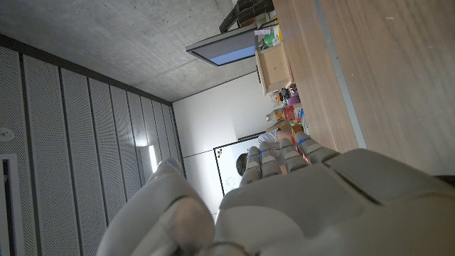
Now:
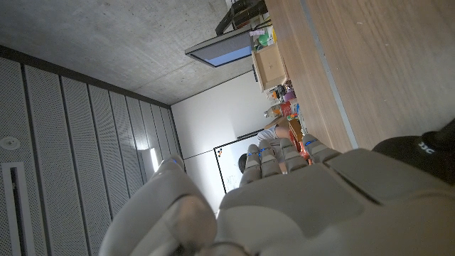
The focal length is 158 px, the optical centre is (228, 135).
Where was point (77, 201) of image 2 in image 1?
[71, 196]
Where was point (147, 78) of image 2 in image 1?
[149, 74]
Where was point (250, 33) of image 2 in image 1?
[255, 32]
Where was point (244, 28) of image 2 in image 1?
[248, 27]
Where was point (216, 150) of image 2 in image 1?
[216, 150]
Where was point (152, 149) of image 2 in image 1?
[151, 146]
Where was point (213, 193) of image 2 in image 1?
[212, 193]
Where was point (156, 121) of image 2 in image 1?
[157, 118]
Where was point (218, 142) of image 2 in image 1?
[218, 142]
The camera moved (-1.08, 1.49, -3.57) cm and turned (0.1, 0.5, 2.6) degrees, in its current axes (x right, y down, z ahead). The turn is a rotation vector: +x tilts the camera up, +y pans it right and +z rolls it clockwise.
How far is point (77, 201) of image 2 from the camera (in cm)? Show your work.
Same point in image 1: (71, 196)
Lens distortion: small, but non-square pixels can throw off triangulation
Depth by eye ≈ 116.4 cm
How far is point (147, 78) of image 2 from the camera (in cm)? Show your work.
Same point in image 1: (149, 74)
Lens distortion: small, but non-square pixels can throw off triangulation
Depth by eye ≈ 180.7 cm
